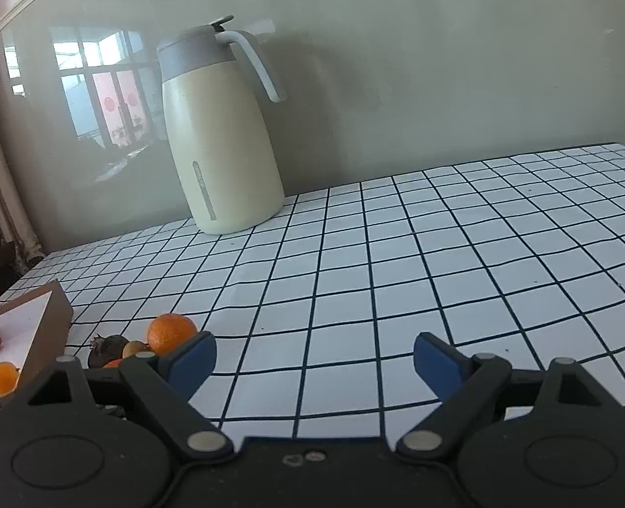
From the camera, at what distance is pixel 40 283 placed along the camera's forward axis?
50.2 centimetres

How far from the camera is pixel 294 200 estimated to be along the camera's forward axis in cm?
52.8

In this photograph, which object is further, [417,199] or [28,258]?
[28,258]

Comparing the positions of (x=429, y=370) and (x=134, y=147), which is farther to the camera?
(x=134, y=147)

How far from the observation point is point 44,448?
44 millimetres

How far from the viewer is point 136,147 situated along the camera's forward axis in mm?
568

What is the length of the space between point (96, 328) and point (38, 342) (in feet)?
0.282

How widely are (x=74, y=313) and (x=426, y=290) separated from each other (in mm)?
395

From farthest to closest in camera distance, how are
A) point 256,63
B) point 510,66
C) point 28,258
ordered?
point 28,258
point 510,66
point 256,63

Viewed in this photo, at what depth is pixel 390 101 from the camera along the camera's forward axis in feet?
1.642

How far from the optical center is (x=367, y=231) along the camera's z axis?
1.251 feet

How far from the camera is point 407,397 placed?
184mm

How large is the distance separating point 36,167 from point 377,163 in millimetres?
696

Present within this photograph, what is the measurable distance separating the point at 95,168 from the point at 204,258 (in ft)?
1.216

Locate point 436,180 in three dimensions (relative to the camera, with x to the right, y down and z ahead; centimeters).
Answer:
(16.8, -9.9, 46.5)

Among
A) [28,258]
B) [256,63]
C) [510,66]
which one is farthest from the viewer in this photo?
[28,258]

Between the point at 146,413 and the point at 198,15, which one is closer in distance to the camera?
the point at 146,413

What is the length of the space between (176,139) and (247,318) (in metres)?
0.272

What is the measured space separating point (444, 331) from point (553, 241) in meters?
0.150

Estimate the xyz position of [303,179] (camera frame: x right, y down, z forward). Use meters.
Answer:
(-0.014, -0.117, 0.566)

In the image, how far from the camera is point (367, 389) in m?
0.198

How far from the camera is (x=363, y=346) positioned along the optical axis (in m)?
0.231

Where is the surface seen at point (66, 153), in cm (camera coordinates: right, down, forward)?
(-48.7, -19.7, 58.2)
